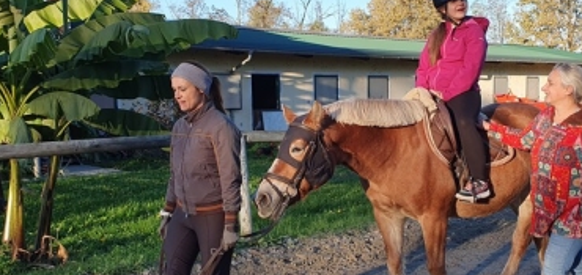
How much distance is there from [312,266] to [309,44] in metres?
14.7

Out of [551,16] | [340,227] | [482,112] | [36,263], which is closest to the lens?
[482,112]

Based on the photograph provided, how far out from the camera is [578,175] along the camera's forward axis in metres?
3.69

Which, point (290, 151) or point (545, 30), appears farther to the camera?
point (545, 30)

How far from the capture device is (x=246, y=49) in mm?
17596

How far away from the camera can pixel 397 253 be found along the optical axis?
4.55 meters

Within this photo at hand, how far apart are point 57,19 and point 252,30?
1536 centimetres

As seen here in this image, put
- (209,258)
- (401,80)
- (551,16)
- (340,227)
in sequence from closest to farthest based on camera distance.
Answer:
(209,258)
(340,227)
(401,80)
(551,16)

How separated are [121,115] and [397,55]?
14541 mm

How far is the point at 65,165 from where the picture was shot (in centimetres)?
1510

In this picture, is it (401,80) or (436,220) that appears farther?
(401,80)

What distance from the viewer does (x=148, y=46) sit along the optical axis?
6428 millimetres

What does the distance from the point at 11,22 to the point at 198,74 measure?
380cm

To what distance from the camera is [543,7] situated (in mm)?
45874

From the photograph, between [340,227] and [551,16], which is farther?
[551,16]

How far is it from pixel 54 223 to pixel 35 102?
89.7 inches

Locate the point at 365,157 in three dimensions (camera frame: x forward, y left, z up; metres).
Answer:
(4.25, -0.50, -0.14)

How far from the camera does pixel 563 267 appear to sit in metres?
3.81

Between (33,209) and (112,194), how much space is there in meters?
1.46

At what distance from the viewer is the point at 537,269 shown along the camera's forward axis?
5809 millimetres

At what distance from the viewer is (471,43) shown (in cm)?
452

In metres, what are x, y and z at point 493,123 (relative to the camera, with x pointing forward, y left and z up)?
(4.53, -1.45, 0.10)

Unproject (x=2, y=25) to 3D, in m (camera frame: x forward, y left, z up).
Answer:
(6.64, 2.78, 1.08)
